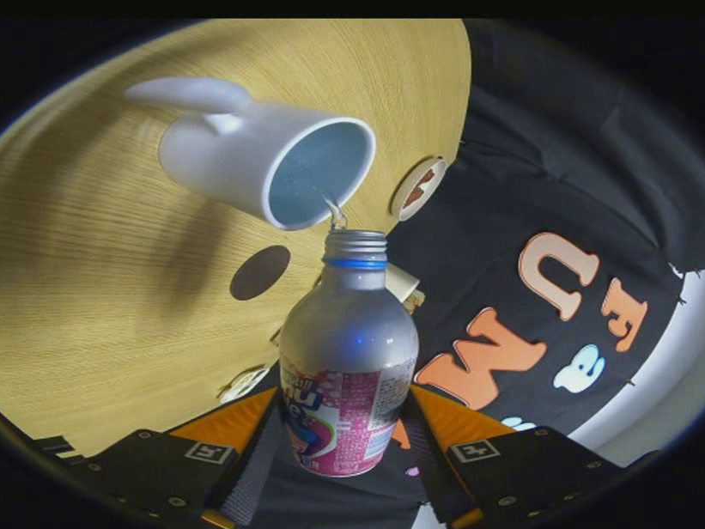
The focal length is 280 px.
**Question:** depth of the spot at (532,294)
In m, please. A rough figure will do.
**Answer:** It's roughly 0.67 m from the lens.

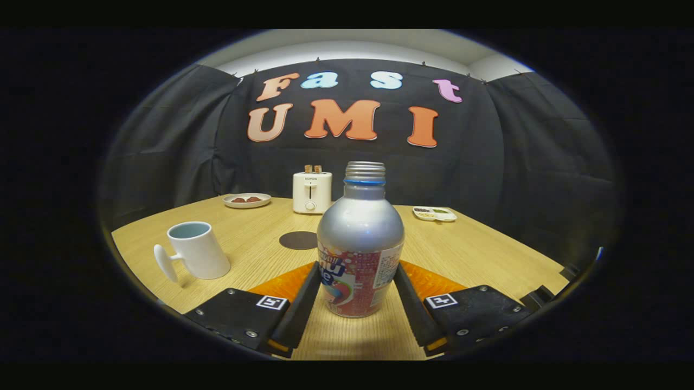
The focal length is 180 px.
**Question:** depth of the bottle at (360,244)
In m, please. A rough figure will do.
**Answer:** It's roughly 0.11 m from the lens.

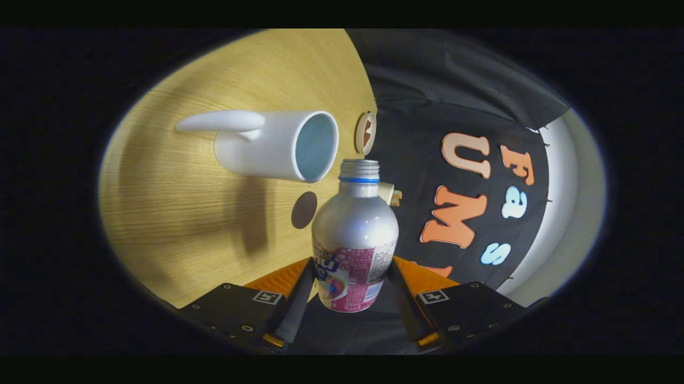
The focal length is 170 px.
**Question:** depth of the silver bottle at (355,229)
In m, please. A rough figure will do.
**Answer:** It's roughly 0.11 m from the lens.

